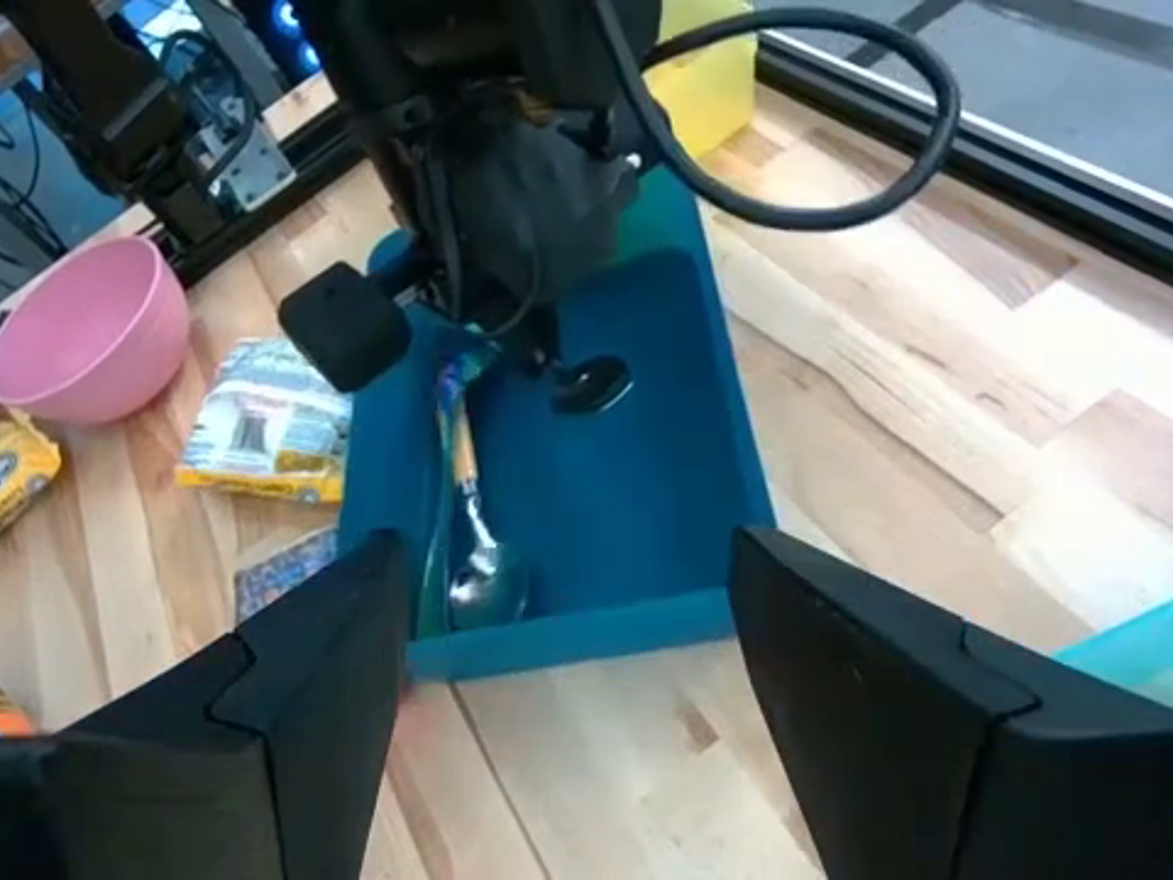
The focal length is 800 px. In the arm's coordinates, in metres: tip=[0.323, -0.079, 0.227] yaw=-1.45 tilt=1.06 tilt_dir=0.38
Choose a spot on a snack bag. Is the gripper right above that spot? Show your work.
Snack bag: at (267, 436)
Spot straight below the gripper: (823, 855)
Gap right in the picture ≈ -0.243 m
Gap up in the picture ≈ 0.218 m
Picture right, in the arm's axes = (cos(yaw), sin(yaw)) = (cos(-1.45), sin(-1.45)) = (0.121, -0.993)
Picture up, in the arm's axes = (-sin(yaw), cos(yaw)) = (0.993, 0.121)
Move = gap right * picture right + gap up * picture up = -0.243 * (0.121, -0.993) + 0.218 * (0.993, 0.121) = (0.187, 0.268) m
New position = tip + move = (0.323, -0.079) + (0.187, 0.268) = (0.510, 0.189) m
Distance to move = sqrt(0.187^2 + 0.268^2) = 0.327 m
Lined up (within 0.02 m)? 0.327 >= 0.02, so no
